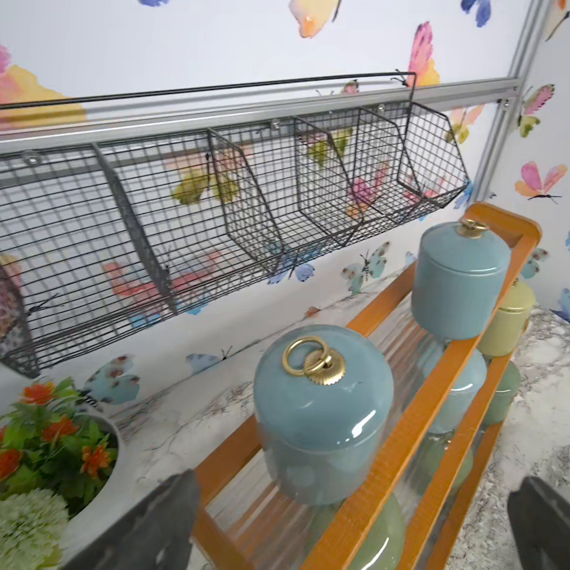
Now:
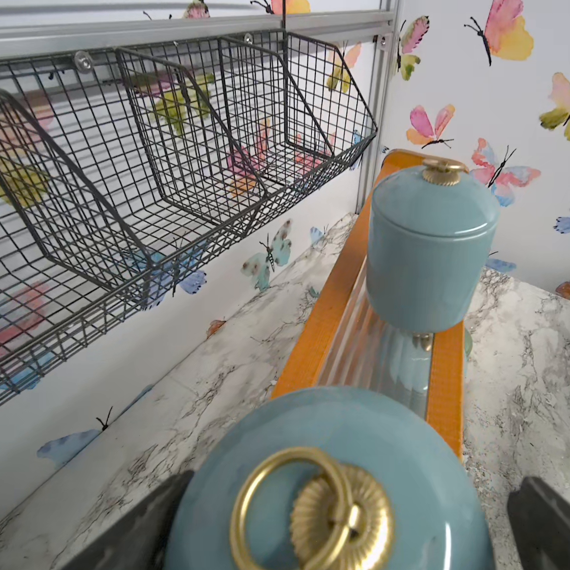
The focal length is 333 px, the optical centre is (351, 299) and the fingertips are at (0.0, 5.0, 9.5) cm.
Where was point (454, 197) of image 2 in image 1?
[475, 246]
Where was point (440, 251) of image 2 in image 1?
[459, 281]
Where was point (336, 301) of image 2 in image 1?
[388, 302]
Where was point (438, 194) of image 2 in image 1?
[463, 243]
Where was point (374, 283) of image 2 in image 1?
[414, 295]
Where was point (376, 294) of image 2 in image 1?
[414, 303]
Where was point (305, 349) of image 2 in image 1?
[357, 324]
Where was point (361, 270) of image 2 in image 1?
[412, 286]
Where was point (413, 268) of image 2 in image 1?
[439, 290]
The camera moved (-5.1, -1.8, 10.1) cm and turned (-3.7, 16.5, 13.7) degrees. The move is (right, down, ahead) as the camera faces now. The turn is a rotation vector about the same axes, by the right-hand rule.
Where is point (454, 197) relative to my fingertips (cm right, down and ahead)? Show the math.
Same point in image 1: (475, 246)
Lens distortion: small
Corrected for the turn = (475, 246) rotated by (3.7, -16.5, -13.7) degrees = (358, 212)
Shift in x = 358 - 454 = -96 px
Pixels from centre = 358 - 351 = 7 px
Depth = (focal length * move right - pixels from centre * move ahead) / shift = (333 * (-5.1) - 7 * 10.1) / (-96) = (-1698.3 - 70.7) / (-96) = -1769 / (-96) = 18.4 cm
Right of the camera: about 5.7 cm
Down from the camera: about -5.3 cm
From the fingertips = (right, down, depth) - fingertips = (5.7, -5.3, 18.4) - (0.0, 5.0, 9.5) = (5.7, -10.3, 8.9) cm
Would closing now pinch that exact spot? no
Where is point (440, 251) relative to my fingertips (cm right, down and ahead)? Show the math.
Same point in image 1: (459, 281)
Lens distortion: small
Corrected for the turn = (459, 281) rotated by (3.7, -16.5, -13.7) degrees = (351, 248)
Shift in x = 351 - 440 = -89 px
Pixels from centre = 351 - 351 = 0 px
Depth = (focal length * move right - pixels from centre * move ahead) / shift = (333 * (-5.1) - 0 * 10.1) / (-89) = (-1698.3 - 0) / (-89) = -1698.3 / (-89) = 19.1 cm
Right of the camera: about 5.1 cm
Down from the camera: about -2.6 cm
From the fingertips = (right, down, depth) - fingertips = (5.1, -2.6, 19.1) - (0.0, 5.0, 9.5) = (5.1, -7.6, 9.6) cm
Would closing now pinch that exact spot? no
